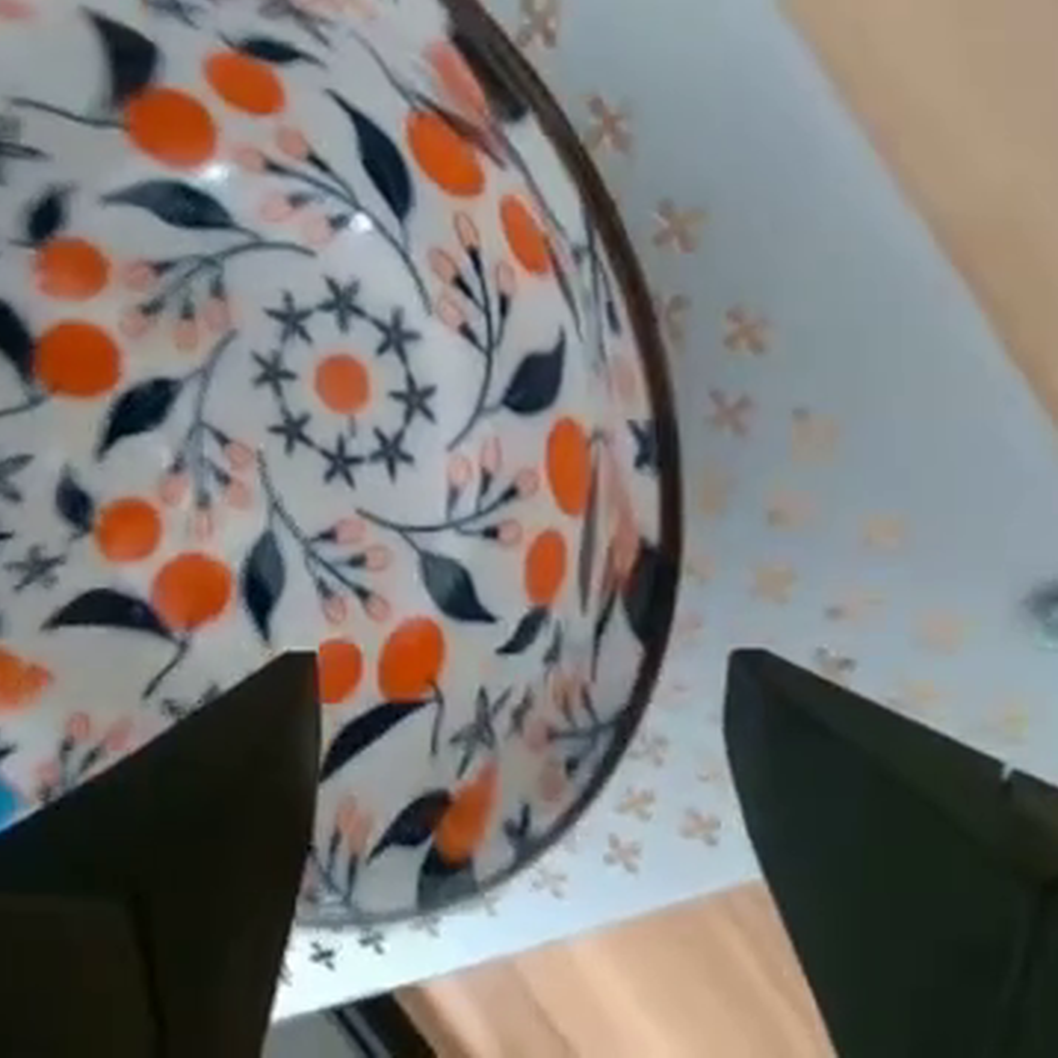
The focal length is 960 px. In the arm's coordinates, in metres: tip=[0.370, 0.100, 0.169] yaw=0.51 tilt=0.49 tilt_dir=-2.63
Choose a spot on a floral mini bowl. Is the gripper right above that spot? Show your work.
Floral mini bowl: pixel (223, 367)
Spot straight below the gripper: (639, 583)
Offset right in the image ≈ -0.065 m
Offset up in the image ≈ 0.029 m
Image right, in the arm's axes = (cos(yaw), sin(yaw)) = (cos(0.51), sin(0.51)) = (0.873, 0.488)
Image up, in the arm's axes = (-sin(yaw), cos(yaw)) = (-0.488, 0.873)
Move = offset right * image right + offset up * image up = -0.065 * (0.873, 0.488) + 0.029 * (-0.488, 0.873) = (-0.071, -0.006) m
New position = tip + move = (0.370, 0.100) + (-0.071, -0.006) = (0.299, 0.094) m
Length of the move = sqrt((-0.071)^2 + (-0.006)^2) = 0.071 m
Lined up (within 0.02 m)? 0.071 >= 0.02, so no
